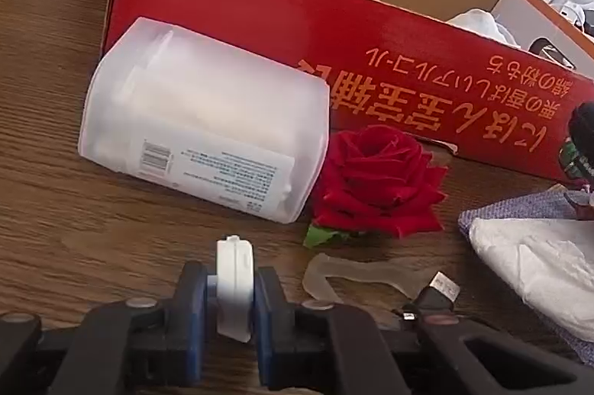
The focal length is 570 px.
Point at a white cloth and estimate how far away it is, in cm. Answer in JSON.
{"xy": [570, 271], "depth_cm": 18.2}
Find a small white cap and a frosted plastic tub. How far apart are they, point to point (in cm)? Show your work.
Small white cap: at (234, 279), depth ≈ 14.1 cm
Frosted plastic tub: at (202, 126), depth ≈ 18.9 cm
Gap across the image ≈ 4.1 cm
Depth gap = 18.9 - 14.1 = 4.8 cm
Straight-line distance = sqrt(gap across the image^2 + depth gap^2) = sqrt(4.1^2 + 4.8^2) = 6.3 cm
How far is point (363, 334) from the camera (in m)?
0.089
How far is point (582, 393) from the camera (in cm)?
6.1
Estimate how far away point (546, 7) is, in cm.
41.1
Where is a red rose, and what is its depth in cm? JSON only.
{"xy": [378, 180], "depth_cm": 20.3}
